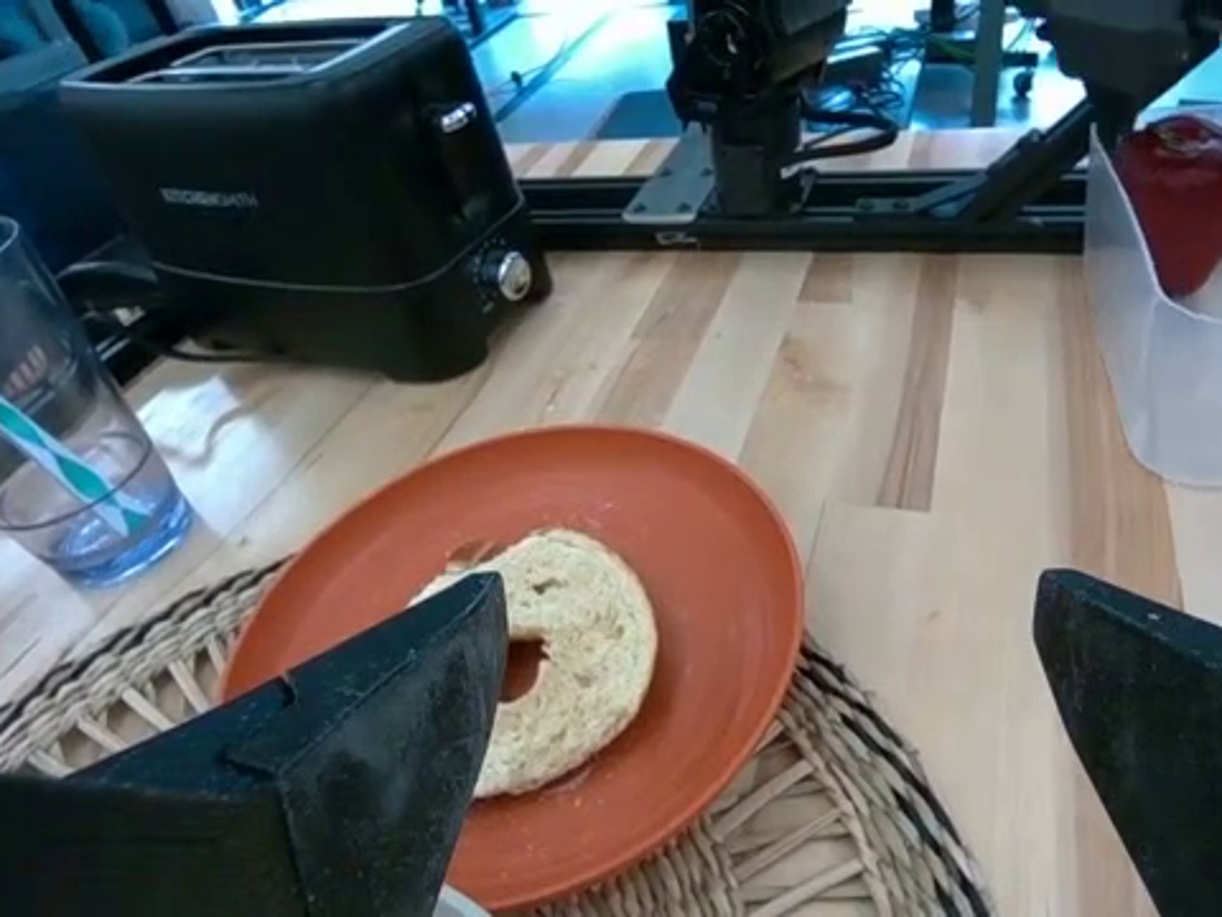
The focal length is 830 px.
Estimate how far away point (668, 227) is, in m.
0.532
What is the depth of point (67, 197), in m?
2.801
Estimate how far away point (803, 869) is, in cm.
24.0
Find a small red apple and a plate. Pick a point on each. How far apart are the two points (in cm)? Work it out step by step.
Small red apple: pixel (1185, 166), depth: about 36.9 cm
Plate: pixel (625, 485), depth: about 33.8 cm
Offset in the image plane: about 28.8 cm
Depth offset = 36.9 - 33.8 = 3.1 cm
Straight-line distance = sqrt(offset in the image plane^2 + depth offset^2) = sqrt(28.8^2 + 3.1^2) = 29.0 cm
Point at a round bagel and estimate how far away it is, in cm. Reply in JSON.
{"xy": [579, 602], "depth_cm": 28.6}
